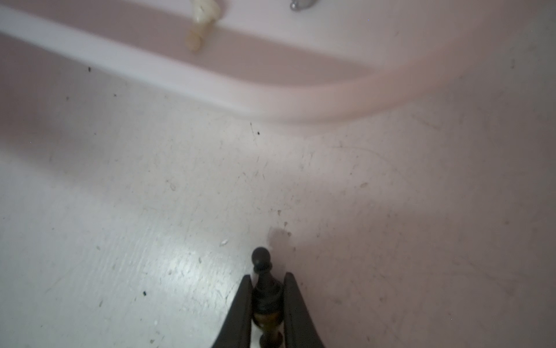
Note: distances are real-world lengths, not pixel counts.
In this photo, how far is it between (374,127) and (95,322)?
7.37 inches

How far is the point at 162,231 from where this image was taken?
0.110 meters

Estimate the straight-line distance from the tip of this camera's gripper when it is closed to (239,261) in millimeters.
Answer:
19

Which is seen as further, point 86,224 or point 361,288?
point 86,224

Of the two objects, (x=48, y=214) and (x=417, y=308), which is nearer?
(x=417, y=308)

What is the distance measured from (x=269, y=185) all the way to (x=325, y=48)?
0.235 ft

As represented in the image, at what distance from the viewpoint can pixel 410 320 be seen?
0.091 metres

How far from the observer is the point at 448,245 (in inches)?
3.54

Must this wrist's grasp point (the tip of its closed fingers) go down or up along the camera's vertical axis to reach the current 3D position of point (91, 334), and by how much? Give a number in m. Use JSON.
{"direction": "down", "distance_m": 0.038}

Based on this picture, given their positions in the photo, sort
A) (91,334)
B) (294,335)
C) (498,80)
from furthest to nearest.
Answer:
(91,334) → (498,80) → (294,335)

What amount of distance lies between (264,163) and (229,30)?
0.071 meters

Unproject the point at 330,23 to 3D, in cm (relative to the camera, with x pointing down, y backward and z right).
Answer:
(-7.2, -10.0, 3.2)

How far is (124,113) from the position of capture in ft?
0.384

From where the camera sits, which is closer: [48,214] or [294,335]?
[294,335]

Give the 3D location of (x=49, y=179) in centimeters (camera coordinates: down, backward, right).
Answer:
(0.4, -12.4, -14.0)

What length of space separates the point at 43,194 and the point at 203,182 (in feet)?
0.361

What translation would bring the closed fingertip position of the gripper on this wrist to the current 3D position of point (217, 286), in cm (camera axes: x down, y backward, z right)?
(0.7, -1.0, -2.8)

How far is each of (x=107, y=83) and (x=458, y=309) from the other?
0.218 metres

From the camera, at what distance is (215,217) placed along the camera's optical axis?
10.6 centimetres

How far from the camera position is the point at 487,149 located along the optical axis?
3.51 inches

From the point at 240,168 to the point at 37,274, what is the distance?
5.79 inches

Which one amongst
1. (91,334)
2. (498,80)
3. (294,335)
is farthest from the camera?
(91,334)

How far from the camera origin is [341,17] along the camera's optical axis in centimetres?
9.9

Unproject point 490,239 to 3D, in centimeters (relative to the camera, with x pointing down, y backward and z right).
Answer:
(2.8, -8.8, 10.0)

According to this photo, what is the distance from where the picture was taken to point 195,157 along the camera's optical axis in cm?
10.9

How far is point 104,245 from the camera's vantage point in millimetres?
116

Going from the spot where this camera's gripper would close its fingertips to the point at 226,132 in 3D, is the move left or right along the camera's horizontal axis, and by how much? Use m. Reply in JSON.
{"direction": "left", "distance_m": 0.024}
